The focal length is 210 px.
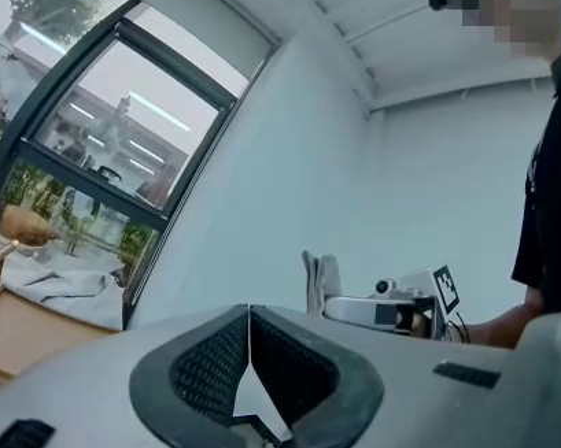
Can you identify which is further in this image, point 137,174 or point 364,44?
point 364,44

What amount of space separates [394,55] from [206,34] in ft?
4.696

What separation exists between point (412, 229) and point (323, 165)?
682 mm

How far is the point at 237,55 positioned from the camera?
1030 millimetres

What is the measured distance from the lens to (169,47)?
2.643 feet

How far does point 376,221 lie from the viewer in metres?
1.363

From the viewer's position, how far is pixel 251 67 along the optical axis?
1107 millimetres

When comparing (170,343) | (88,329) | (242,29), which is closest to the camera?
(170,343)

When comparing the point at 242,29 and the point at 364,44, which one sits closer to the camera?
the point at 242,29

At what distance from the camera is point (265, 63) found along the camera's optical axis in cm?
115.1

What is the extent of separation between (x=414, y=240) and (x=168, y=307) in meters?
1.348

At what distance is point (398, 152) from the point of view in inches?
57.04

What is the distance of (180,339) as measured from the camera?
0.068 meters

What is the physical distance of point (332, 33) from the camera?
1.197 meters

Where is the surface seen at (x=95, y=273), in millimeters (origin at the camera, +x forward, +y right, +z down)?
(692, -806, 241)

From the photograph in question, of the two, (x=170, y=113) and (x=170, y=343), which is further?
(x=170, y=113)

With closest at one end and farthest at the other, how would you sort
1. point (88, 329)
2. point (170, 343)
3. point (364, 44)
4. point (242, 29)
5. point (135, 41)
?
point (170, 343)
point (88, 329)
point (135, 41)
point (242, 29)
point (364, 44)

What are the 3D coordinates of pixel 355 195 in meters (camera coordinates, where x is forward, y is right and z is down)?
(1.532, 0.567, -0.209)

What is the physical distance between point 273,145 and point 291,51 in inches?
27.04

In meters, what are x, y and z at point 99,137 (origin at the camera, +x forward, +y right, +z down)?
(0.711, -0.859, -0.412)

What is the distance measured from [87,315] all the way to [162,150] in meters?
0.846

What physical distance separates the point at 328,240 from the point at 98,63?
1724 mm

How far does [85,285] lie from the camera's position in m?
0.657
